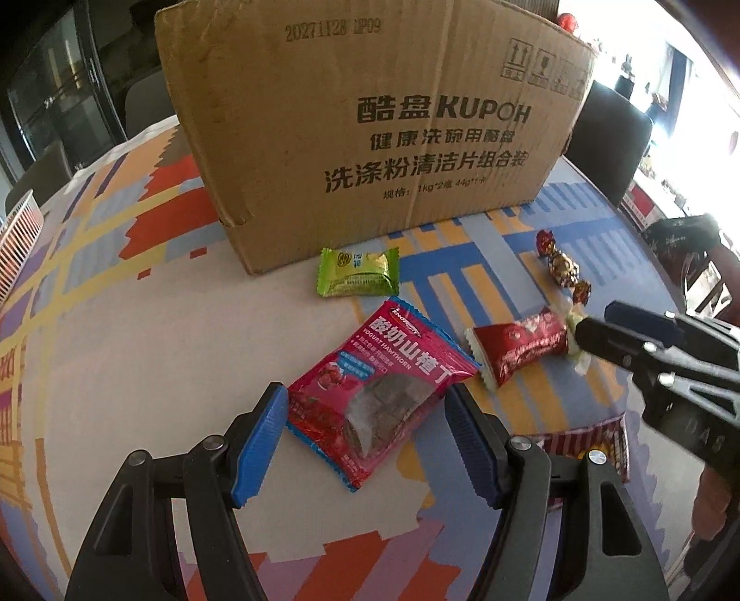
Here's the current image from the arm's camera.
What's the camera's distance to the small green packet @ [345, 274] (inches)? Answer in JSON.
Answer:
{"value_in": 5.8}
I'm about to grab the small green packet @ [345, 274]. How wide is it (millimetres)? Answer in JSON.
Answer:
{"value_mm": 22}
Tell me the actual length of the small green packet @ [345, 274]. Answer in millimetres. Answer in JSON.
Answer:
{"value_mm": 43}
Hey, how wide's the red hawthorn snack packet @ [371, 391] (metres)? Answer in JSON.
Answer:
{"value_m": 0.049}
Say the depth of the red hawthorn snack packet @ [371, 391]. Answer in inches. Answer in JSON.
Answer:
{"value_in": 4.5}
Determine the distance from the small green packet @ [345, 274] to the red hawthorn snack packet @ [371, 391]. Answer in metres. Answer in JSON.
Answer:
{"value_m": 0.063}
